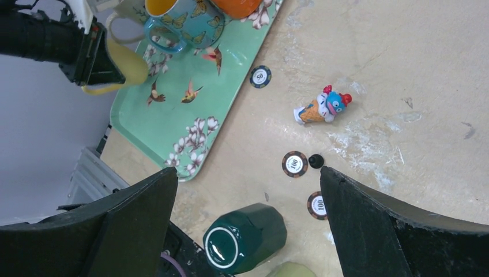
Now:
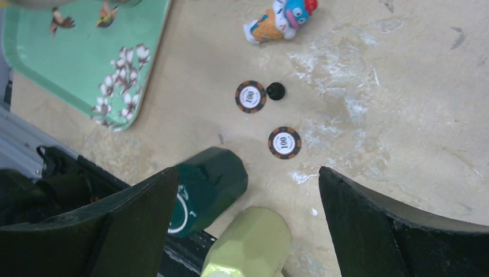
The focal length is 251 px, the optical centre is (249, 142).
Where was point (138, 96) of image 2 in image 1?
[203, 155]
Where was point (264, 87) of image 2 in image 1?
[307, 157]
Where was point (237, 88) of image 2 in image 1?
[284, 156]
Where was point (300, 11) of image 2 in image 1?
[337, 103]
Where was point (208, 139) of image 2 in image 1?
[255, 196]
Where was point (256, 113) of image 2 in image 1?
[299, 178]
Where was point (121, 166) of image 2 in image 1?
[177, 212]
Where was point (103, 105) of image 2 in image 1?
[173, 160]
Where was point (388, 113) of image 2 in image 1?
[413, 187]
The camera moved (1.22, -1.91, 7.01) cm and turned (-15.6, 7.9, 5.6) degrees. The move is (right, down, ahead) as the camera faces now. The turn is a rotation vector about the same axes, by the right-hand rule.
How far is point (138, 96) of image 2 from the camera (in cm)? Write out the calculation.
Match in image 1: (203, 155)
Lens distortion: small
Corrected for the turn = (203, 155) rotated by (15.6, -7.9, -5.6) degrees = (163, 91)
Disparity in x = 163 - 138 = 25 px
Pixels from centre = 163 - 249 = -86 px
Depth = (focal length * move right - pixels from centre * move ahead) / disparity = (251 * 1.22 - (-86) * 7.01) / 25 = (306.22 - (-602.86)) / 25 = 909.08 / 25 = 36.4 cm
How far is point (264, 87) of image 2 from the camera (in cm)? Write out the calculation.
Match in image 1: (307, 157)
Lens distortion: small
Corrected for the turn = (307, 157) rotated by (15.6, -7.9, -5.6) degrees = (270, 84)
Disparity in x = 270 - 264 = 6 px, too small to triangulate
Estimated depth: about 30.3 cm
